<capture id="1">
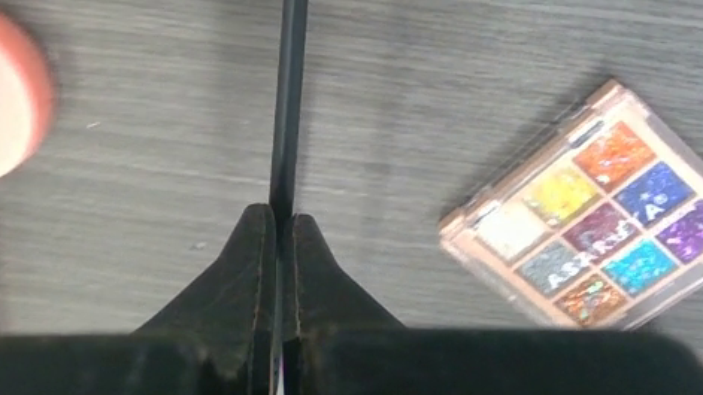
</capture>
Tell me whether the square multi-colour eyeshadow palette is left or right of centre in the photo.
right
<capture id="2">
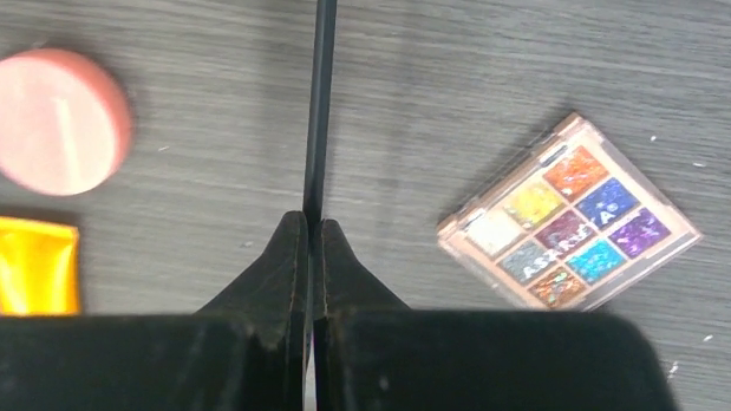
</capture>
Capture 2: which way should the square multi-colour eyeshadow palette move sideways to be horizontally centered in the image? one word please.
left
